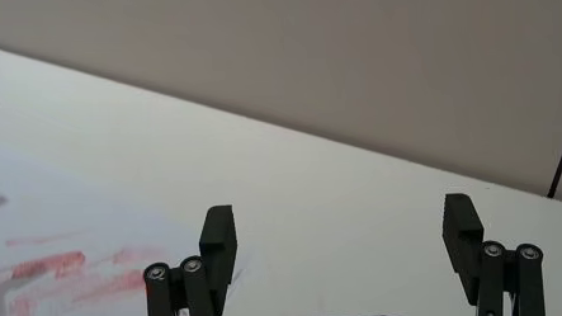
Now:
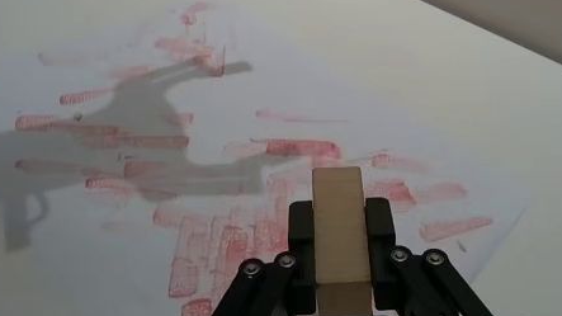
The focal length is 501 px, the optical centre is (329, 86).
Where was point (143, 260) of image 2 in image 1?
out of view
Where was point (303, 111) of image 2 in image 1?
[53, 229]
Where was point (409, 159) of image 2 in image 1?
[148, 248]
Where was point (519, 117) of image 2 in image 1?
[251, 186]
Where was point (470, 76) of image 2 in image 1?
[214, 160]
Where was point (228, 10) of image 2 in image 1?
out of view
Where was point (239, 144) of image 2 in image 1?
out of view
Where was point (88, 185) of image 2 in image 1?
out of view
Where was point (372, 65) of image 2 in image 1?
[125, 171]
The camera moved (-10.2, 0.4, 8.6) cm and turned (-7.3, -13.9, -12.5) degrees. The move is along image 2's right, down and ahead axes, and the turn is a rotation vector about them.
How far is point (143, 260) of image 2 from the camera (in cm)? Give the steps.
In image 1: out of view, so can't triangulate
Depth by eye ≈ 22.4 cm
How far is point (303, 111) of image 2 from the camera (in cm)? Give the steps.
In image 1: (53, 229)
Lens distortion: small
Without the rotation = (53, 229) rotated by (7.3, 13.9, 12.5) degrees = (184, 109)
Parallax in x = 184 − 303 = -119 px
Pixels from centre = 184 − 329 = -145 px
Depth = (focal length × move right − pixels from centre × move ahead) ÷ parallax = (501 × (-10.2) − (-145) × 8.6) ÷ (-119) = (-5110.2 − (-1247)) ÷ (-119) = -3863.2 ÷ (-119) = 32.5 cm
